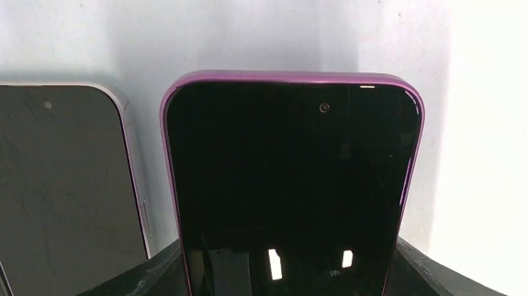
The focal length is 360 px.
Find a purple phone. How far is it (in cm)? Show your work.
Position in the image: (292, 200)
Edges: (181, 236), (395, 239)
Span in pixels = sqrt((395 - 181)^2 + (239 - 236)^2) = 214 px
Actual span ≈ 7.1 cm
Distance = focal length * actual span / span in pixels = 360 * 7.1 / 214 = 11.9 cm
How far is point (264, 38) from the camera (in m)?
0.13
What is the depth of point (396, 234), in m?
0.12
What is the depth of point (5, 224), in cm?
15.7
